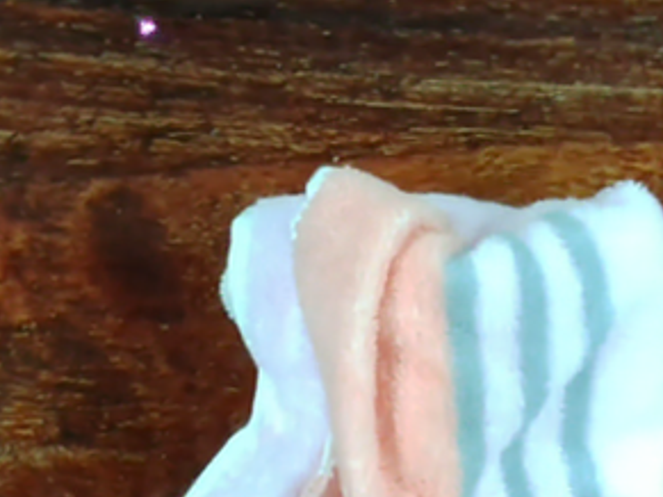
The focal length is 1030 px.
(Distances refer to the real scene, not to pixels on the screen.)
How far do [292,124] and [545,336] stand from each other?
12.4 centimetres

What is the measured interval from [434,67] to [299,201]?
0.245ft

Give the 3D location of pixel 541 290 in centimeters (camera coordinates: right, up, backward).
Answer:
(6.4, -1.3, -31.6)

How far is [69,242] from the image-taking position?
1.228 ft

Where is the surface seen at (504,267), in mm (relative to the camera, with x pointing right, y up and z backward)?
(52, -6, -311)

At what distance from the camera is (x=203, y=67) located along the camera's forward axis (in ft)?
1.241

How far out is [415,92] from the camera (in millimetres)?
381

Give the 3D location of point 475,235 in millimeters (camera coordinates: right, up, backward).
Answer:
(47, 4, -337)

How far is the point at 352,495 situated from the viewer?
1.003 feet

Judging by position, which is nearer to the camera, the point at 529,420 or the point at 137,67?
the point at 529,420

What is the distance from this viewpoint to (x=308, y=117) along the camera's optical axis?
1.243ft

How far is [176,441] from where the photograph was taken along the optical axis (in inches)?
14.71

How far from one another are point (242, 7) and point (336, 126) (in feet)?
0.178

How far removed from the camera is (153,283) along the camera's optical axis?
37.5 cm

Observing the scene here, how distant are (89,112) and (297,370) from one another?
4.84 inches

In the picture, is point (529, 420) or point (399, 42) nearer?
point (529, 420)

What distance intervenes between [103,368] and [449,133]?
15.3cm

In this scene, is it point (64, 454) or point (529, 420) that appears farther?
point (64, 454)

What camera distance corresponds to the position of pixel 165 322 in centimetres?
37.5

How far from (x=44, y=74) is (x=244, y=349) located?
0.403ft

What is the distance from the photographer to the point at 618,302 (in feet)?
1.072
